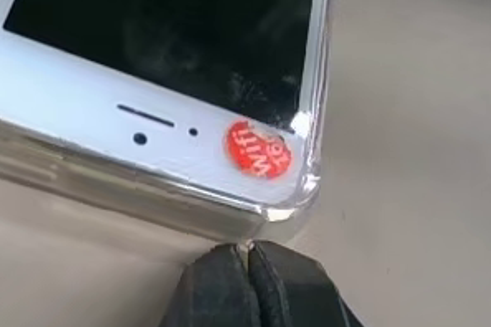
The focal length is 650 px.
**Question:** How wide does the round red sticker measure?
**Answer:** Approximately 0.011 m.

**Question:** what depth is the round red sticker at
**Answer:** Approximately 0.105 m.

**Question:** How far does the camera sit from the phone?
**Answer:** Approximately 0.105 m.

